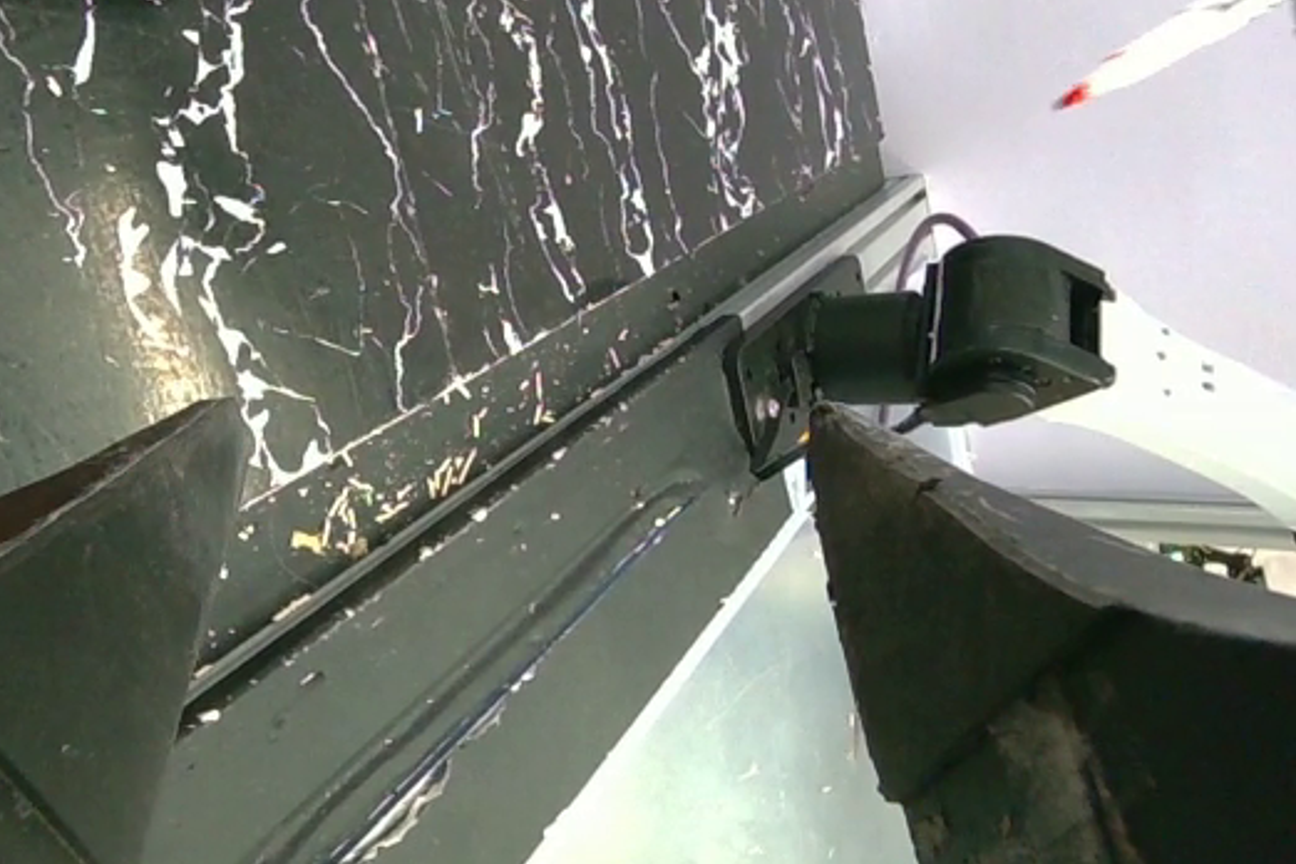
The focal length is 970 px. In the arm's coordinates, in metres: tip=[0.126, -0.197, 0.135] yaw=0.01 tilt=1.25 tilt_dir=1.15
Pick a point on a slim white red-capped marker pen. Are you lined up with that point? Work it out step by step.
Slim white red-capped marker pen: at (1158, 45)
Where the gripper would land if lowered vertically: (90, 426)
Gap right in the picture ≈ 0.132 m
Gap up in the picture ≈ 0.088 m
Picture right, in the arm's axes = (cos(yaw), sin(yaw)) = (cos(0.01), sin(0.01)) = (1.000, 0.010)
Picture up, in the arm's axes = (-sin(yaw), cos(yaw)) = (-0.010, 1.000)
Move = gap right × picture right + gap up × picture up = 0.132 × (1.000, 0.010) + 0.088 × (-0.010, 1.000) = (0.131, 0.089) m
Target = tip + move = (0.126, -0.197) + (0.131, 0.089) = (0.257, -0.108) m
Distance to move = √(0.131² + 0.089²) = 0.158 m
Lined up (within 0.02 m)? 0.158 ≥ 0.02, so no
